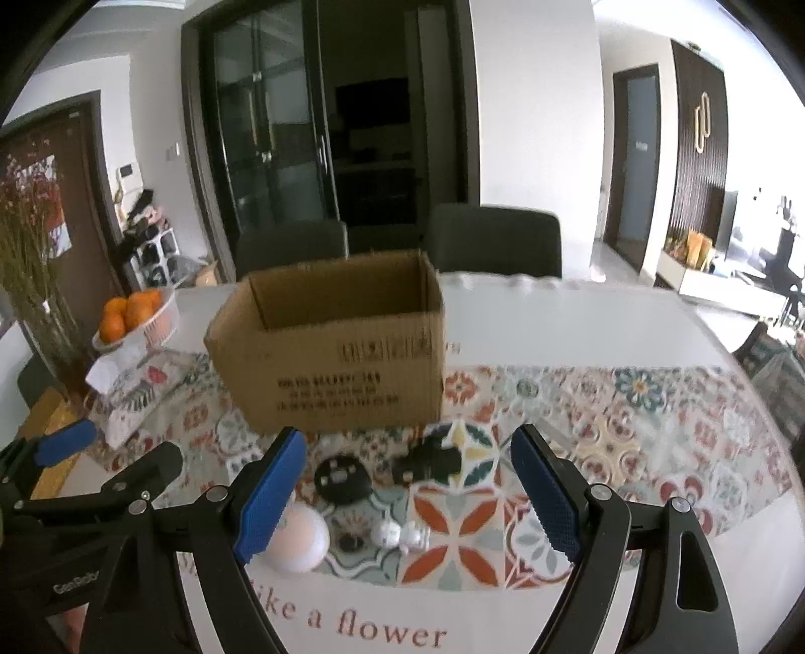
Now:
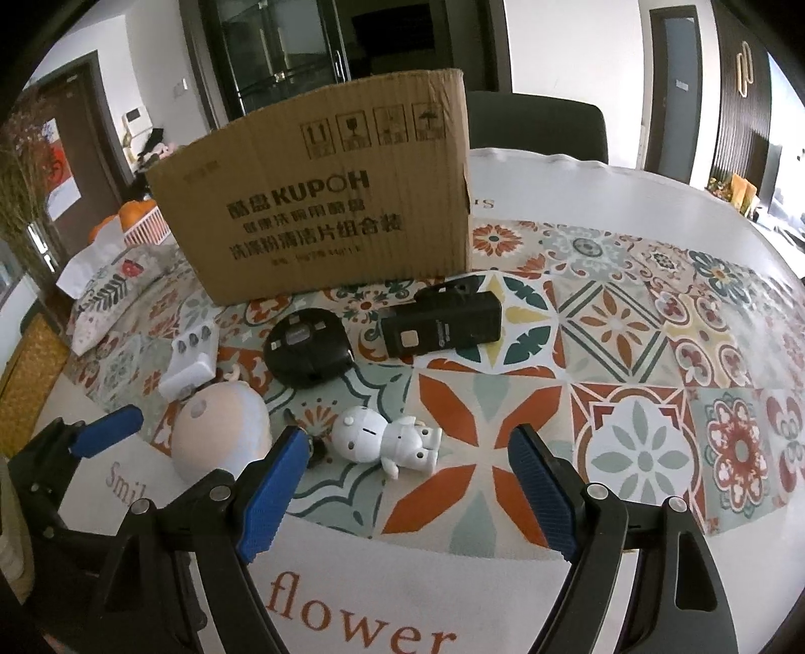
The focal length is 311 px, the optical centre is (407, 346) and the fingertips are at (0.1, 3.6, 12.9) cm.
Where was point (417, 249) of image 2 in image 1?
[408, 411]
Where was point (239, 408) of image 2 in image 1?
[310, 524]
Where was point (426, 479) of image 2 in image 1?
[423, 554]
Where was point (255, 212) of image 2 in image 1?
[299, 386]
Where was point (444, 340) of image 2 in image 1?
[427, 475]
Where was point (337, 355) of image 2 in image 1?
[363, 486]
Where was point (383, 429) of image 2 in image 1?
[399, 530]
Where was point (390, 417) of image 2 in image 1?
[400, 522]
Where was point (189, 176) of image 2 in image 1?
[247, 356]
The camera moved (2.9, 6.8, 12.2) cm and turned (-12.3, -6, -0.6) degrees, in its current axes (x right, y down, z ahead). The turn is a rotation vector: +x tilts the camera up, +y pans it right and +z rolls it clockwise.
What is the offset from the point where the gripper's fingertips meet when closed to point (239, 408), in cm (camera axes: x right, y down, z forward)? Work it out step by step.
In image 1: (310, 524)
Lens distortion: significant, but it mostly cancels in the depth
Corrected for the turn = (310, 524) rotated by (12.3, 6, 0.6) degrees = (350, 440)
Disparity in x = 350 − 239 = 111 px
Pixels from centre = 350 − 407 = -57 px
Depth = (focal length × move right − pixels from centre × move ahead) ÷ disparity = (311 × 2.9 − (-57) × 12.2) ÷ 111 = (901.9 − (-695.4)) ÷ 111 = 1597.3 ÷ 111 = 14.4 cm
Right of the camera ≈ -8.8 cm
Down from the camera ≈ 3.3 cm
From the fingertips = (right, down, depth) − fingertips = (-8.8, 3.3, 14.4) − (0.1, 3.6, 12.9) = (-8.9, -0.3, 1.5) cm
Is that point where the fingertips would close? no
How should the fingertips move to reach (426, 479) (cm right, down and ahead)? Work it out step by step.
In image 1: (423, 554)
Lens distortion: too large to triangulate
Depth ≈ 13.9 cm
Right of the camera ≈ 0.9 cm
Down from the camera ≈ 6.4 cm
From the fingertips = (right, down, depth) − fingertips = (0.9, 6.4, 13.9) − (0.1, 3.6, 12.9) = (0.8, 2.8, 1.0) cm
Is that point where the fingertips would close? no
